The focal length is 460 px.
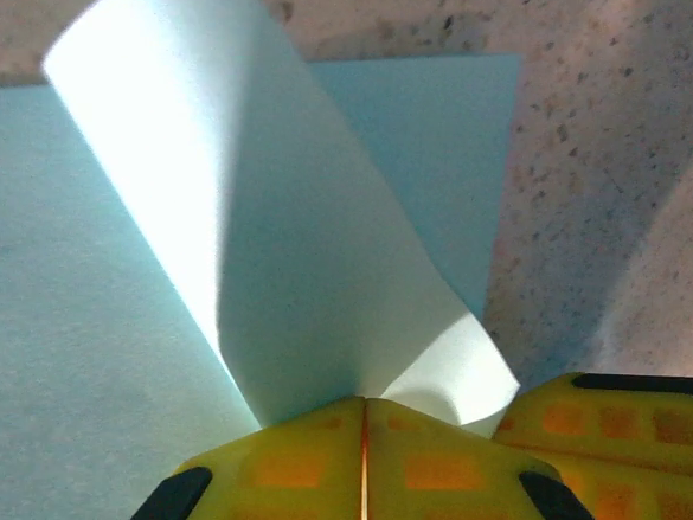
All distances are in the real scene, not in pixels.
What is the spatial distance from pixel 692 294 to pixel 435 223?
172 millimetres

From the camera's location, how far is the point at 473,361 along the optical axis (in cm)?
11.3

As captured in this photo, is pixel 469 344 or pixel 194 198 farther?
pixel 469 344

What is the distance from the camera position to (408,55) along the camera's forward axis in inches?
2.97

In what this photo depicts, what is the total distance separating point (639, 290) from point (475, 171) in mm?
108

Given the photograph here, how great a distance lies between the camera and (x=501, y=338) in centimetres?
12.0

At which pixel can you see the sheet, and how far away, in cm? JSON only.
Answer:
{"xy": [85, 326], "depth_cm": 6.2}

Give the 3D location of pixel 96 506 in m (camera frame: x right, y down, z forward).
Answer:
(-0.038, 0.038, 0.071)

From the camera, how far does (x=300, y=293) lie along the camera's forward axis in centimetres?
7.6

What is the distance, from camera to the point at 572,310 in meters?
0.14

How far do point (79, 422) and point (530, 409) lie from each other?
0.330 ft

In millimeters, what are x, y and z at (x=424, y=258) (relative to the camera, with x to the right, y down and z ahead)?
(16, 0, 91)

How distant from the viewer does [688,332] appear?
21.1 cm

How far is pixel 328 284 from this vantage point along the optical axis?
79 millimetres

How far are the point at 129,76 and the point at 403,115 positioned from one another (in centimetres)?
4.3

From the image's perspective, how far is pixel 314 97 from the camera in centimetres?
6.7

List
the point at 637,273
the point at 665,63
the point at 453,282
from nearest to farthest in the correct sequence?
the point at 453,282 → the point at 665,63 → the point at 637,273

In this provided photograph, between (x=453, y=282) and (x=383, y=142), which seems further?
(x=453, y=282)
